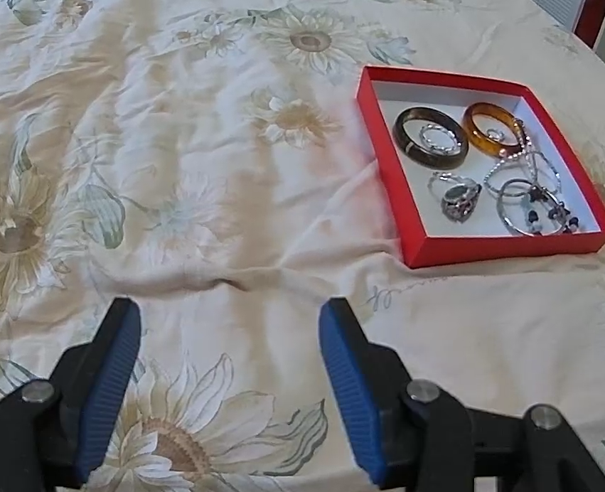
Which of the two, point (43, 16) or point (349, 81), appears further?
point (43, 16)

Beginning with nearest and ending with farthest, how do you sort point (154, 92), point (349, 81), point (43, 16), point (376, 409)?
point (376, 409)
point (154, 92)
point (349, 81)
point (43, 16)

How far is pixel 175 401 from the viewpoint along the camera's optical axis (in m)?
0.221

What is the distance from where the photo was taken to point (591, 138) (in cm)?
43.8

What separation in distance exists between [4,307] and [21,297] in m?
0.015

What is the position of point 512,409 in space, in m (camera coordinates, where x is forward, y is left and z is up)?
(0.242, -0.136, -0.105)

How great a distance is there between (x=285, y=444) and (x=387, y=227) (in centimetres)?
17.9

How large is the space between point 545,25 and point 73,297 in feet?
2.668

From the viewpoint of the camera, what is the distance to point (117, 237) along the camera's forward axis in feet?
0.969

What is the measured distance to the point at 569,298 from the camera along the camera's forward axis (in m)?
0.287

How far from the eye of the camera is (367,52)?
0.475 metres

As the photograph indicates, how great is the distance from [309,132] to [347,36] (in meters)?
0.193

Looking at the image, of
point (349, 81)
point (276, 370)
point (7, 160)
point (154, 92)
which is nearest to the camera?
point (276, 370)

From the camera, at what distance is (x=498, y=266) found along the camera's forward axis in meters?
0.305

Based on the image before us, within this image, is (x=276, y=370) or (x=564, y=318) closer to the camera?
(x=276, y=370)

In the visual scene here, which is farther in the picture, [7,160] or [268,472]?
[7,160]

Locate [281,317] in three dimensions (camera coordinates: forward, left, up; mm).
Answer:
(271, 12, -45)

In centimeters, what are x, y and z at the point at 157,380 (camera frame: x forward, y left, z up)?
(23.3, 8.0, -7.9)

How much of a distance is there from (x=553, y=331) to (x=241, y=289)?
0.224 metres

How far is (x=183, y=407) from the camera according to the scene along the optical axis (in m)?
0.218

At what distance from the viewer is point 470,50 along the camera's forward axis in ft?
1.692

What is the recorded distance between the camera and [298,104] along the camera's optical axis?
403mm

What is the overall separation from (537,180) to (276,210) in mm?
263
